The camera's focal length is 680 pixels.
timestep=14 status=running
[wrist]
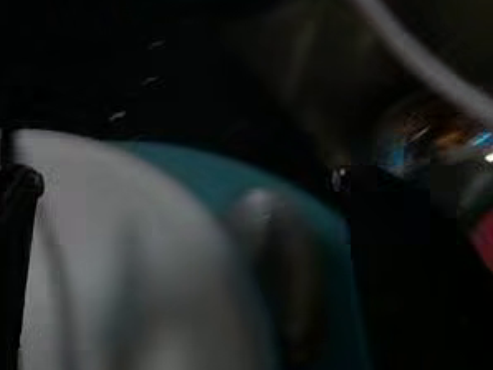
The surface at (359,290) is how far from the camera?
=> 10.0 cm
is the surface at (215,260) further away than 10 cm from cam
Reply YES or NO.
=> YES
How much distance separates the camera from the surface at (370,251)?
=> 9.8 cm
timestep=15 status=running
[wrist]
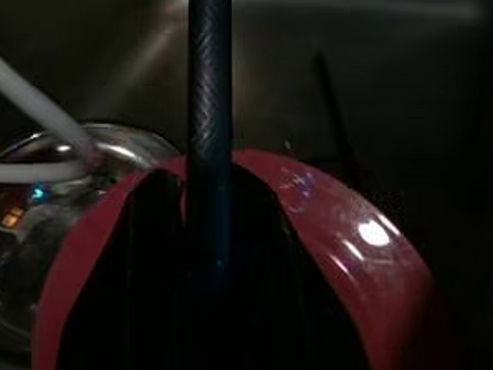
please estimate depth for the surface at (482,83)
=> 48.0 cm
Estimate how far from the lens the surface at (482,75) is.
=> 48.4 cm
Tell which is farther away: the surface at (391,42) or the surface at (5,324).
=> the surface at (391,42)
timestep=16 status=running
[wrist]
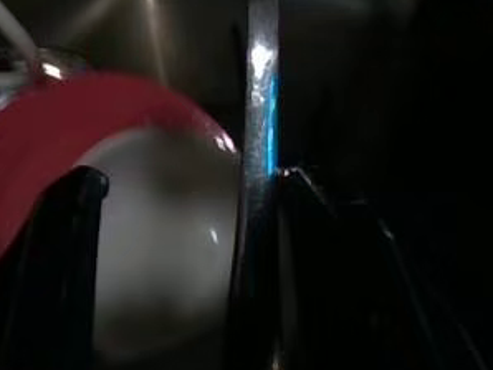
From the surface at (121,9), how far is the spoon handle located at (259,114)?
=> 56.0 cm
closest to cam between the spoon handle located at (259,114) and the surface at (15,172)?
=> the spoon handle located at (259,114)
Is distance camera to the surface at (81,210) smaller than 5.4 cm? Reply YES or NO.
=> NO
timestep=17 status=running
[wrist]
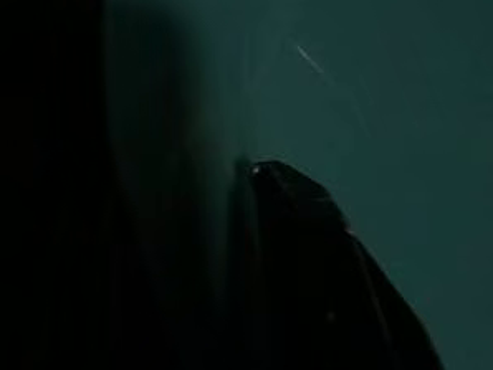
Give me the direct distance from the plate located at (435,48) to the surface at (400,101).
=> 2.1 cm
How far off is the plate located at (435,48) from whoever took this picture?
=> 16.1 cm
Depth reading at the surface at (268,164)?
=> 10.0 cm
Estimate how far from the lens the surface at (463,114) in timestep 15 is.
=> 47.2 cm
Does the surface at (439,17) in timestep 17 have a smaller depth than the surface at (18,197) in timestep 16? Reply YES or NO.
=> YES
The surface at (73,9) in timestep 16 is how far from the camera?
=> 60.2 cm
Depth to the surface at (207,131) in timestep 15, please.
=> 8.8 cm
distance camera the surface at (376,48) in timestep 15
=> 51.8 cm
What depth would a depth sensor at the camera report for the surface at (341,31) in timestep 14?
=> 42.4 cm
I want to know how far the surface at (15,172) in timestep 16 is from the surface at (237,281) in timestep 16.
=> 34.9 cm
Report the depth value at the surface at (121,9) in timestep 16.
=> 63.3 cm
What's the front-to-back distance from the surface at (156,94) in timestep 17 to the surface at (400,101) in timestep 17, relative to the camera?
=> 5.3 cm
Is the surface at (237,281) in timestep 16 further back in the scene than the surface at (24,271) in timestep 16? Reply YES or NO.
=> YES
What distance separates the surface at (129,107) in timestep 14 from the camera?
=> 31.0 cm
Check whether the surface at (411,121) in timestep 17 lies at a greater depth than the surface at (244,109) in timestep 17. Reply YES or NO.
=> YES
